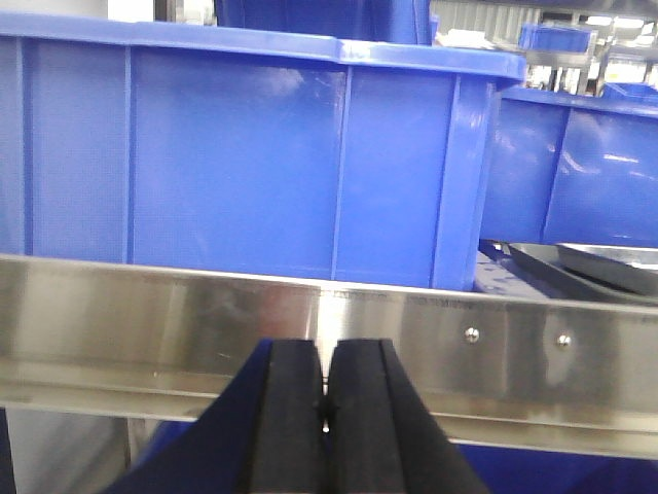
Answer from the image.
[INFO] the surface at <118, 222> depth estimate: 344 millimetres
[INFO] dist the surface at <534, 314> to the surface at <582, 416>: 75 millimetres
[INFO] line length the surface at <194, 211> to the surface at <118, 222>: 51 millimetres
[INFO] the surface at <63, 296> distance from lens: 333 millimetres
